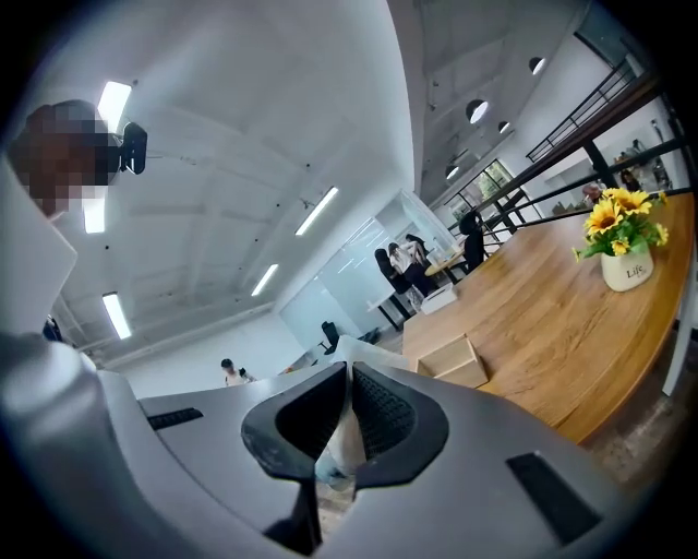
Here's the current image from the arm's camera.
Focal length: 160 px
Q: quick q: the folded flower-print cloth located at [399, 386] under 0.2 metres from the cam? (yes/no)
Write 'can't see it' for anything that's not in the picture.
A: can't see it
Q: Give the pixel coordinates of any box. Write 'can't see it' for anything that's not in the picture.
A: [450, 361]
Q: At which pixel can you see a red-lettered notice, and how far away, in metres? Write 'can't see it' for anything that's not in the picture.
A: can't see it
